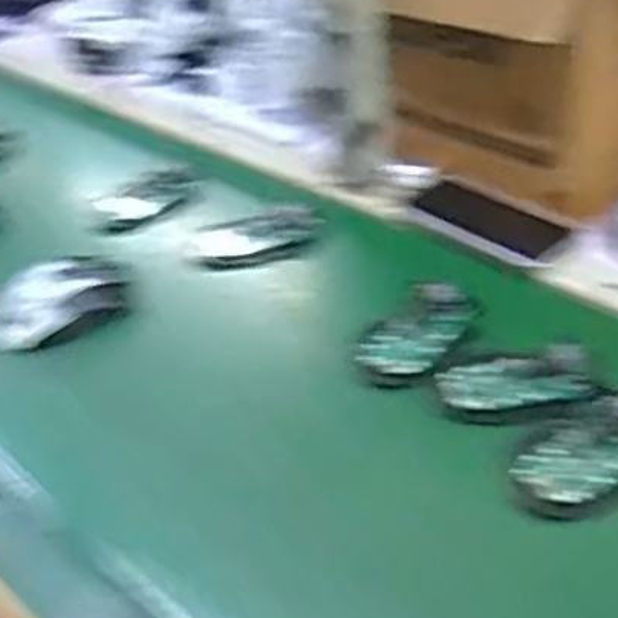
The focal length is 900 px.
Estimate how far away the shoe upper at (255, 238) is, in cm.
82.7
